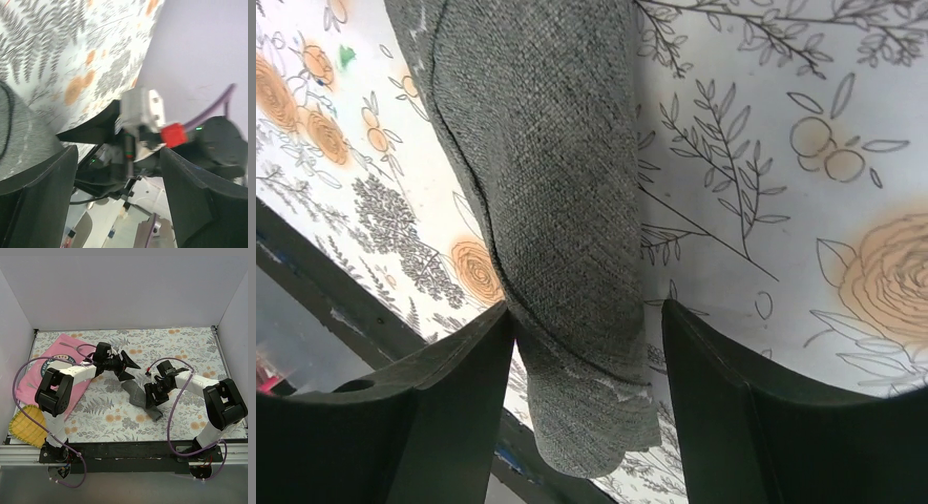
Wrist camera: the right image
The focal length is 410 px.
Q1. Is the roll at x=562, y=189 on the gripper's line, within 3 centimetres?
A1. No.

